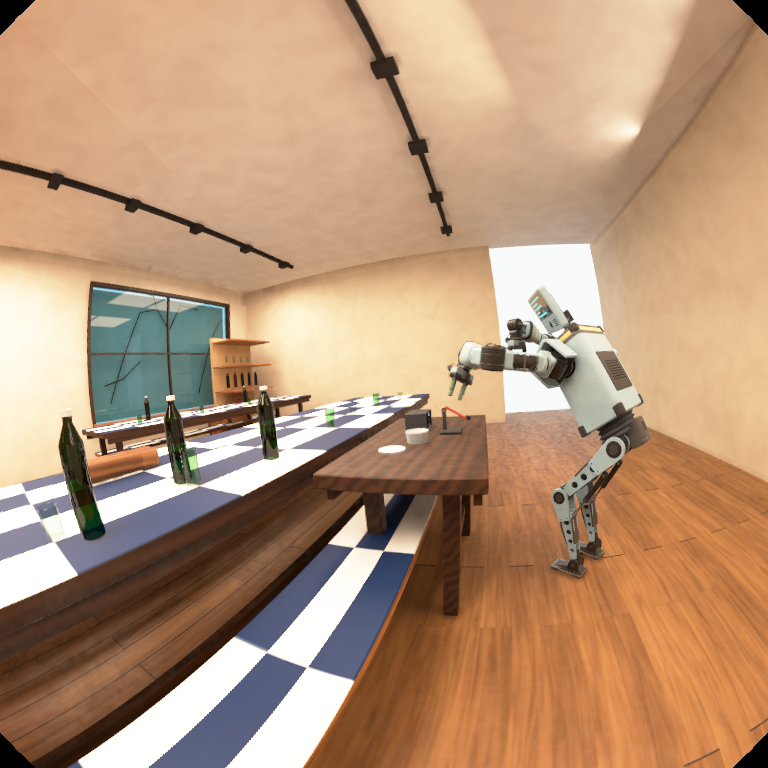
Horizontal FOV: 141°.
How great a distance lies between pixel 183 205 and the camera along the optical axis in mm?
2864

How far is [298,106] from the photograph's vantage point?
1804 millimetres

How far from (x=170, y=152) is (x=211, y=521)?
3237 mm

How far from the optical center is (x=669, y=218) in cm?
222.8

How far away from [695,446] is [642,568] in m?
2.574

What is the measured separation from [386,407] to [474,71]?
3076 mm

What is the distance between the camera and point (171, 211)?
2.899 metres

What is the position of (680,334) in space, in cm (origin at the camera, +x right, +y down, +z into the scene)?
(360.2, -60.1, 254.8)

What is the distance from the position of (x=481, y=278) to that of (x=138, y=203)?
5.626 m

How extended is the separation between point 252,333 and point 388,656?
7.442 meters

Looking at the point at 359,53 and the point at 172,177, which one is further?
the point at 172,177

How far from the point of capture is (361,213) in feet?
13.091

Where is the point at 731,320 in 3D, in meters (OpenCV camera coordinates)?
(3.286, -0.600, 1.576)

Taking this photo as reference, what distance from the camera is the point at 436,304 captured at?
580.2cm

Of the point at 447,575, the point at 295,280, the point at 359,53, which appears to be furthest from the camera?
the point at 295,280

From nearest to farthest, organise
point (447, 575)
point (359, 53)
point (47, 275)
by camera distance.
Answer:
point (447, 575) → point (359, 53) → point (47, 275)

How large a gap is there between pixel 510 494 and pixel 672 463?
186.0cm

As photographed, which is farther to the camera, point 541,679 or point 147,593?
point 147,593

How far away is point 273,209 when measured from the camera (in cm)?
352.5

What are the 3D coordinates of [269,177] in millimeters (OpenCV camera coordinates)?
(-1276, -2301, 2794)

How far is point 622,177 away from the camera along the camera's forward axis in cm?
253.7

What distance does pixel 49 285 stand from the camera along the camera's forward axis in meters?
2.534

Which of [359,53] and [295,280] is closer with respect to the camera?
[359,53]
